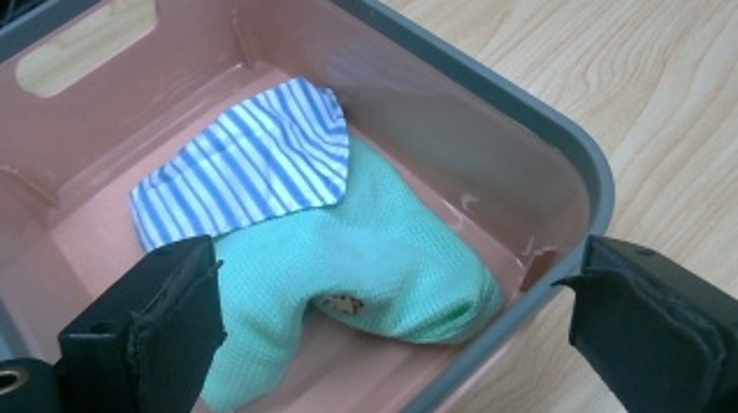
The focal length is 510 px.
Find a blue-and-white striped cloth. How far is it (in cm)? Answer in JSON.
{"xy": [261, 168], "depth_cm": 24.3}
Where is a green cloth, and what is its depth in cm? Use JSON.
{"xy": [363, 258], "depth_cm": 21.5}
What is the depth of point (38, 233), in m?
0.28
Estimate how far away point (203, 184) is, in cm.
25.0
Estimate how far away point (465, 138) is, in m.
0.22
